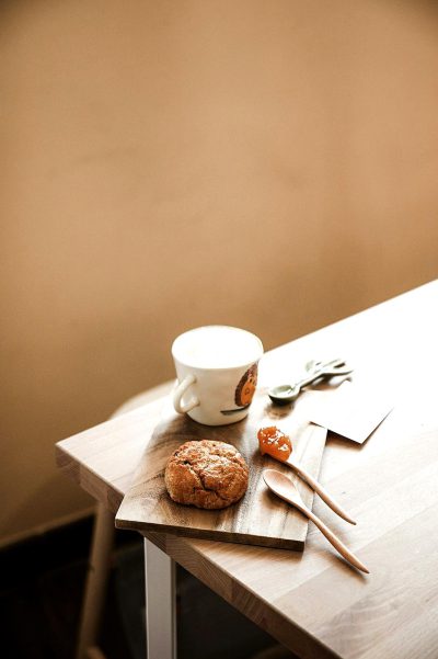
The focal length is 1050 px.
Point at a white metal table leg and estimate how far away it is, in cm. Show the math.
Position in the image: (160, 603)
Edge pixels: (152, 543), (162, 658)
Size in the image = √((162 − 152)² + (658 − 543)²) = 115 px
Physical size ≈ 10.9 cm
Depth = focal length × physical size / size in the image = 1050 × 10.9 / 115 = 99.5 cm
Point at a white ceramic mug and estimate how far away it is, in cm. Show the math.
Position in the image: (216, 373)
Edge pixels: (206, 424), (225, 326)
Size in the image = √((225 − 206)² + (424 − 326)²) = 100 px
Physical size ≈ 9.6 cm
Depth = focal length × physical size / size in the image = 1050 × 9.6 / 100 = 100.8 cm
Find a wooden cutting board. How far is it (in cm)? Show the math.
Position in the image: (256, 499)
Edge pixels: (123, 501), (320, 464)
Size in the image = √((320 − 123)² + (501 − 464)²) = 200 px
Physical size ≈ 17.3 cm
Depth = focal length × physical size / size in the image = 1050 × 17.3 / 200 = 90.8 cm
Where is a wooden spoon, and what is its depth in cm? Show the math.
Position in the image: (298, 502)
Edge pixels: (265, 469), (368, 574)
Size in the image = √((368 − 265)² + (574 − 469)²) = 147 px
Physical size ≈ 12.8 cm
Depth = focal length × physical size / size in the image = 1050 × 12.8 / 147 = 91.4 cm
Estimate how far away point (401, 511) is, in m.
0.915
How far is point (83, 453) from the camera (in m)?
0.992
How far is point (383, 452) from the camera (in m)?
0.991
